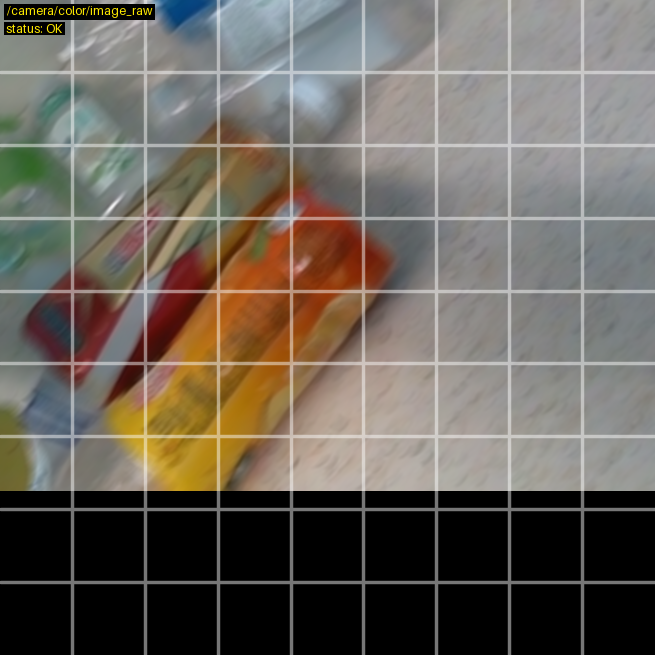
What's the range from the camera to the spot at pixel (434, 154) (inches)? About 13.6 inches
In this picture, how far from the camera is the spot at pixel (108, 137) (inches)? About 14.3 inches
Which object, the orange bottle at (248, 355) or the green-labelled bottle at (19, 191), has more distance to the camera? The green-labelled bottle
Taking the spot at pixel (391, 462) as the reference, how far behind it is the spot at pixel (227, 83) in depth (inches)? About 2.9 inches
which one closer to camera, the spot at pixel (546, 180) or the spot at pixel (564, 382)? The spot at pixel (564, 382)
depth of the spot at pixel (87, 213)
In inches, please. About 14.0 inches
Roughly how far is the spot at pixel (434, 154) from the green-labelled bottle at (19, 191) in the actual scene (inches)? About 8.9 inches
